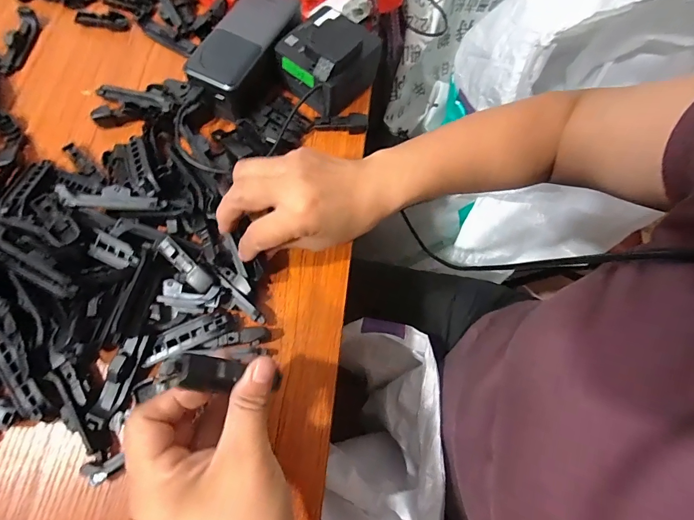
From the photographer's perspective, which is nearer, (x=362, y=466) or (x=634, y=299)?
(x=634, y=299)

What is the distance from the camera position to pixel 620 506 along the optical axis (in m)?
0.173

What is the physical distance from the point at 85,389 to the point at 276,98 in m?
0.295

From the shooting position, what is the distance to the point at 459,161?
0.286 m

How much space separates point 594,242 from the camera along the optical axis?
56.5cm

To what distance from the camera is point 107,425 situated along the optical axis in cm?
24.5

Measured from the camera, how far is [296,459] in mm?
256

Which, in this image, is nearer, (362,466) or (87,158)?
(87,158)

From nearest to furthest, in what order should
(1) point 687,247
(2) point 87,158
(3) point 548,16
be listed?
(1) point 687,247 < (2) point 87,158 < (3) point 548,16

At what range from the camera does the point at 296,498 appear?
24.7 centimetres

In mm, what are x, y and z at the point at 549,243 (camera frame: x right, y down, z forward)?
(317, -26, 600)

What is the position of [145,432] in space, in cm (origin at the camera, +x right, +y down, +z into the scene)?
(-9.3, 8.0, 16.7)

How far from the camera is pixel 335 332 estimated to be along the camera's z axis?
0.294m

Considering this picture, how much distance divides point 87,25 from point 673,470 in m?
0.568

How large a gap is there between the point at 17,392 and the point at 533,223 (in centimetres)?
65.9

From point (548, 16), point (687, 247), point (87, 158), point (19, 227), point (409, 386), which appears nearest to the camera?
point (687, 247)

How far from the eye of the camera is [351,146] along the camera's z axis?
35.8 cm

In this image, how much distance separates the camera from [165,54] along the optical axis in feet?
1.228

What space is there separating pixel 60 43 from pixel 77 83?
60 mm

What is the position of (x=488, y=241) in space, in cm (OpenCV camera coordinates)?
(23.6, -3.0, 63.4)

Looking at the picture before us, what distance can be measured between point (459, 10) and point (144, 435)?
0.684m

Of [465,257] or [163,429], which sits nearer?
[163,429]

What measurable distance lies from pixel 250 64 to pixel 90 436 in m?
0.310
